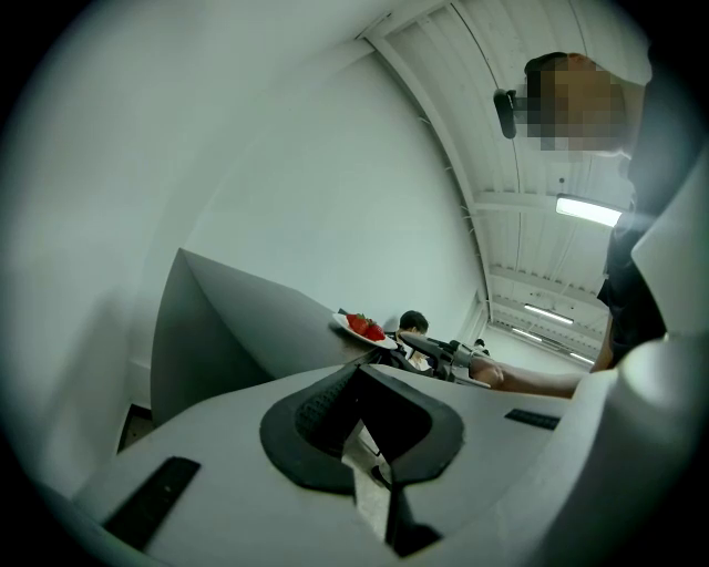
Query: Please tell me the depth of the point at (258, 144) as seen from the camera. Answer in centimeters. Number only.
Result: 55.6
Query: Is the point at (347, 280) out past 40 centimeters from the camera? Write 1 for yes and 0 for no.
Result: 1
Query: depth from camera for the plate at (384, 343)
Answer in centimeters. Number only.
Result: 31.1
